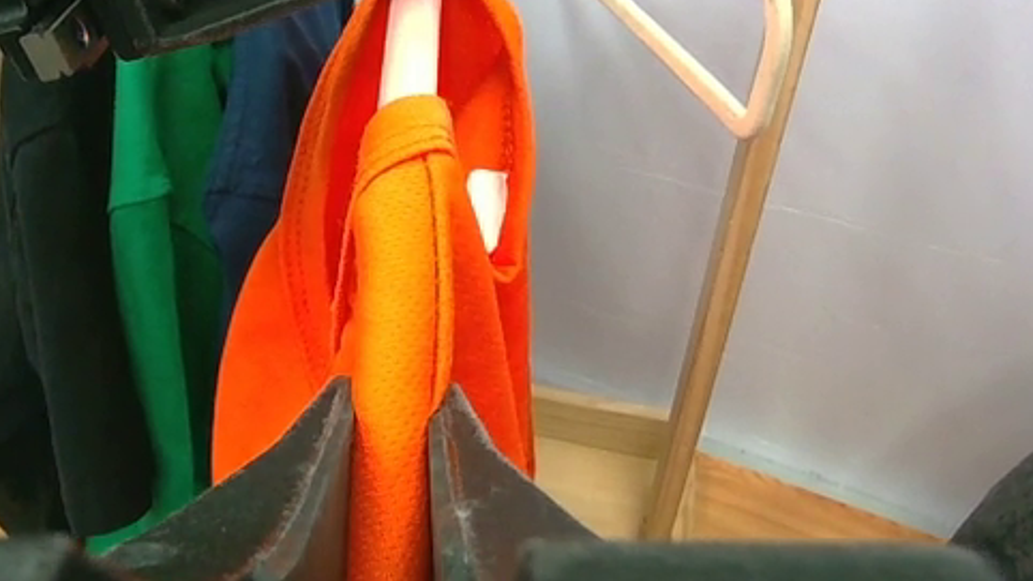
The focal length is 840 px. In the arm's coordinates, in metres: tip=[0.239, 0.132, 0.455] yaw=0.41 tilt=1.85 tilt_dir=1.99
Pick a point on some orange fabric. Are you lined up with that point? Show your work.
Orange fabric: at (373, 286)
Going straight down, the gripper lands at: (394, 402)
Gap right in the image ≈ -0.003 m
Gap up in the image ≈ -0.003 m
Image right, in the arm's axes = (cos(yaw), sin(yaw)) = (cos(0.41), sin(0.41)) = (0.917, 0.399)
Image up, in the arm's axes = (-sin(yaw), cos(yaw)) = (-0.399, 0.917)
Move = gap right × image right + gap up × image up = -0.003 × (0.917, 0.399) + (-0.003) × (-0.399, 0.917) = (-0.002, -0.004) m
Goal = tip + move = (0.239, 0.132) + (-0.002, -0.004) = (0.237, 0.128) m
Distance to move = √((-0.002)² + (-0.004)²) = 0.004 m
Lined up (within 0.02 m)? 0.004 < 0.02, so yes
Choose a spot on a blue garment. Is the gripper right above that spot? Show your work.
Blue garment: at (277, 56)
Going straight down, the gripper lands at: (394, 402)
Gap right in the image ≈ -0.055 m
Gap up in the image ≈ 0.225 m
Image right, in the arm's axes = (cos(yaw), sin(yaw)) = (cos(0.41), sin(0.41)) = (0.917, 0.399)
Image up, in the arm's axes = (-sin(yaw), cos(yaw)) = (-0.399, 0.917)
Move = gap right × image right + gap up × image up = -0.055 × (0.917, 0.399) + 0.225 × (-0.399, 0.917) = (-0.140, 0.184) m
Goal = tip + move = (0.239, 0.132) + (-0.140, 0.184) = (0.099, 0.316) m
Distance to move = √((-0.140)² + 0.184²) = 0.231 m
Lined up (within 0.02 m)? 0.231 ≥ 0.02, so no
